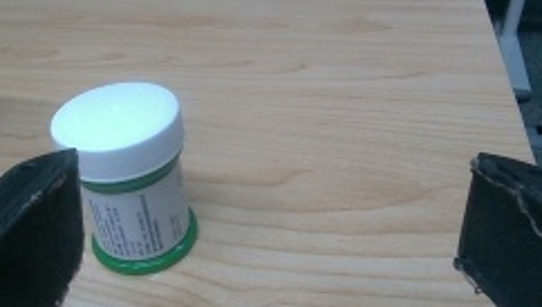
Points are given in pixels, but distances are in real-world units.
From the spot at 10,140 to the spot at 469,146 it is 21.9 centimeters.
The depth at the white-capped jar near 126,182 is 14.1 centimeters.
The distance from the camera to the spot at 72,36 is 33.9 centimeters.
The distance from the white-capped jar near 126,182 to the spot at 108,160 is 0.9 centimeters.
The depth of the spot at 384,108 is 24.9 centimeters.
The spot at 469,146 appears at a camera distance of 22.3 centimeters.
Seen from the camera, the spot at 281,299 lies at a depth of 15.8 centimeters.
